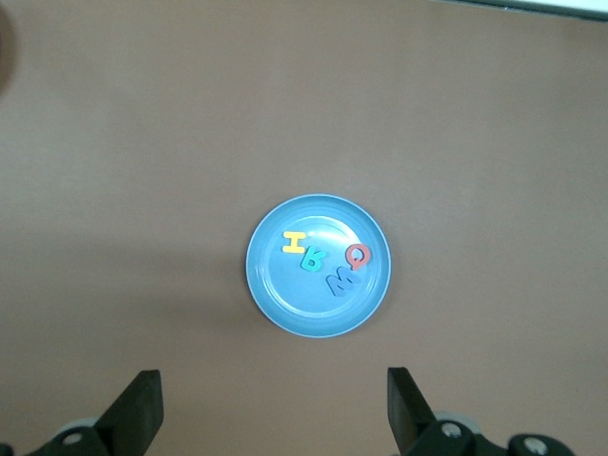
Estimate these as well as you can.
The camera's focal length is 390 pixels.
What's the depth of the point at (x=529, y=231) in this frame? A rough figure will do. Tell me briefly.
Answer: Around 55 centimetres.
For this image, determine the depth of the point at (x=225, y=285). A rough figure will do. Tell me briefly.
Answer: 55 centimetres from the camera.
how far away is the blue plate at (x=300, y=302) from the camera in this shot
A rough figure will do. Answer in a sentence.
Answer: It's 54 centimetres away.
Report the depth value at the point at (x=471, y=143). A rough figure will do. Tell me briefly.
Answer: Roughly 55 centimetres from the viewpoint.
